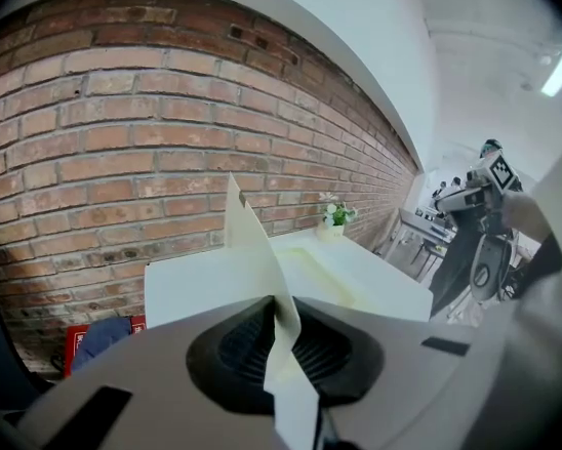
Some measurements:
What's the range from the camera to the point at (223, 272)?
That's 40.6 cm.
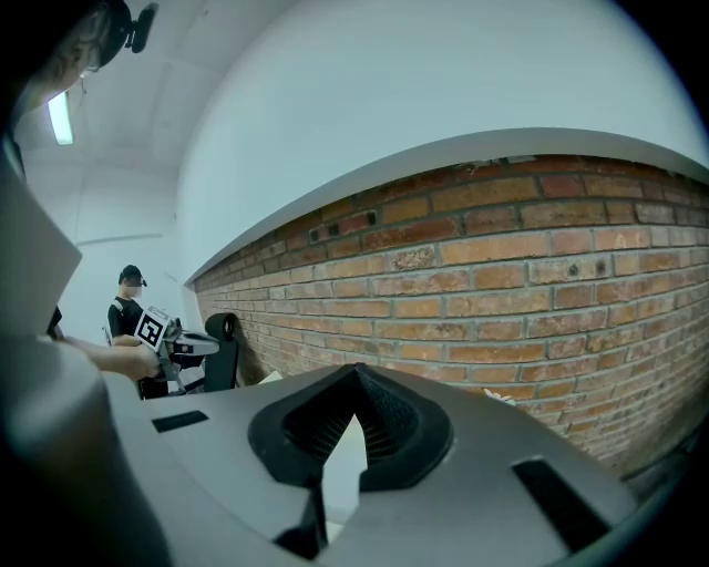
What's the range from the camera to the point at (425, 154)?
That's 22.4 cm.
